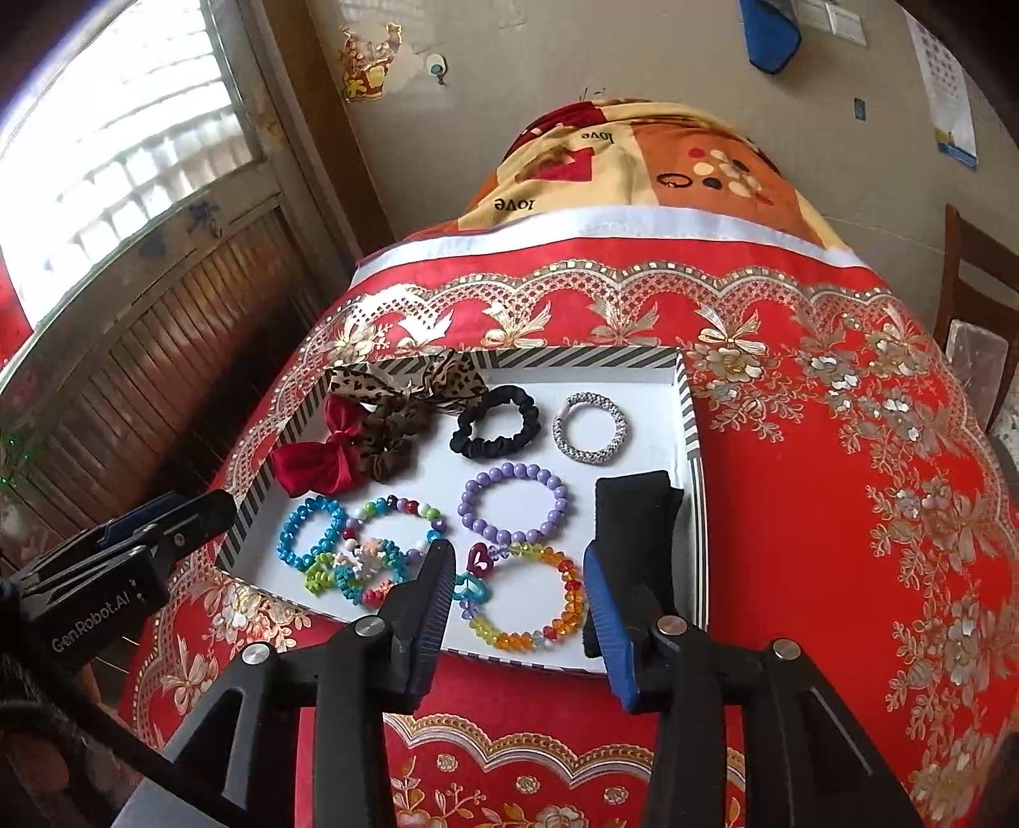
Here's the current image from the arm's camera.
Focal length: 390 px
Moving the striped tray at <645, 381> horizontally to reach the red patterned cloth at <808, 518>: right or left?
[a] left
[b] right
[b] right

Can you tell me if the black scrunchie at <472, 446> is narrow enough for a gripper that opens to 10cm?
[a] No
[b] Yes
[b] Yes

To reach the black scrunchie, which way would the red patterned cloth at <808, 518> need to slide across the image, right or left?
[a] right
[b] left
[b] left

